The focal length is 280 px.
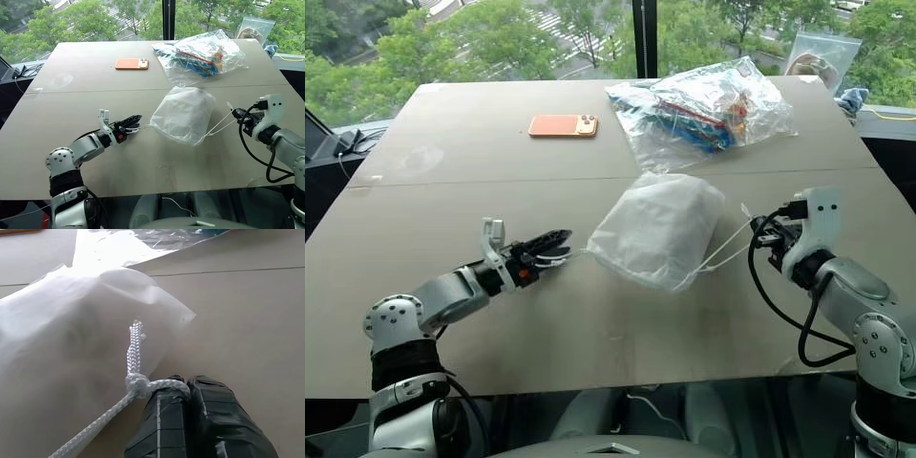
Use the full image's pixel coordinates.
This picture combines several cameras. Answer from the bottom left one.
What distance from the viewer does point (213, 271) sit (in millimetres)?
241

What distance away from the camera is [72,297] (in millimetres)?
153

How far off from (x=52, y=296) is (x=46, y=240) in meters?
0.251

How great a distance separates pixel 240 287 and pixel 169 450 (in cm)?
18.4

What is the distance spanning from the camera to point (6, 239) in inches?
16.28

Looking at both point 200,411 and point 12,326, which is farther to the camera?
point 12,326

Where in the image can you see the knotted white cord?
(135, 371)

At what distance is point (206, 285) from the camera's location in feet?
0.755

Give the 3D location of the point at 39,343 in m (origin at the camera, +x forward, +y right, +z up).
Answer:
(0.141, -0.058, -0.001)

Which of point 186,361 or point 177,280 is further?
point 177,280

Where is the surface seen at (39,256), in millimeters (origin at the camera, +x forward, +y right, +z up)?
(344, -140, 106)

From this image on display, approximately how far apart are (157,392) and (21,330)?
98mm

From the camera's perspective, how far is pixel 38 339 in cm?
14.2

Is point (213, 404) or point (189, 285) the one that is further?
point (189, 285)

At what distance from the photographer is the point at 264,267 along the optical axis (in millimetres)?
230

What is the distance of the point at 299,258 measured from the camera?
0.746 ft

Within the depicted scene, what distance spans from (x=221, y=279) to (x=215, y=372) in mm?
94

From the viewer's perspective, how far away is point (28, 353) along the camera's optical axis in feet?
0.455
